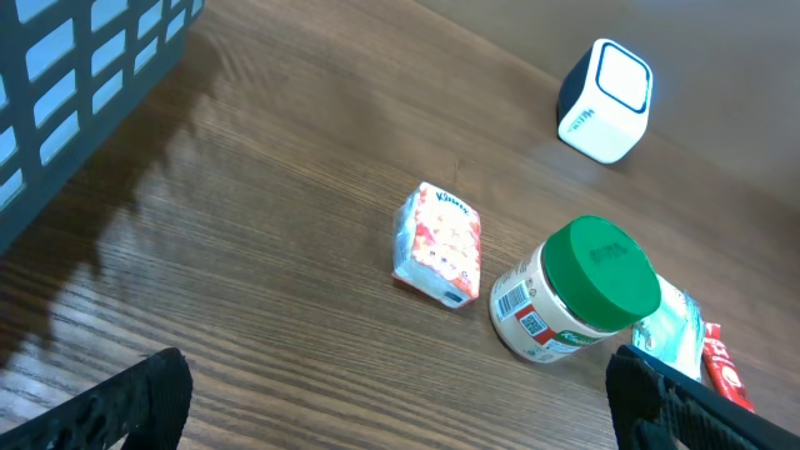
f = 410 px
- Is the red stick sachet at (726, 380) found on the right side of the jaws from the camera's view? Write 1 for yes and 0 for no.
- 1
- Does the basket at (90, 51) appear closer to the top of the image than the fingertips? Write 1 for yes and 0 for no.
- 1
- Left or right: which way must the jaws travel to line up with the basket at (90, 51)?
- Left
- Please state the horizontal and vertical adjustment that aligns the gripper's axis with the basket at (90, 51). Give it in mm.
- Left: 125 mm and up: 64 mm
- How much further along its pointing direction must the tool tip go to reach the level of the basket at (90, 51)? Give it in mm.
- About 105 mm
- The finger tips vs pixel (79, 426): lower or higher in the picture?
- Higher
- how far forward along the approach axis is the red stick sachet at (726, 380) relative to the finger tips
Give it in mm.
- About 171 mm
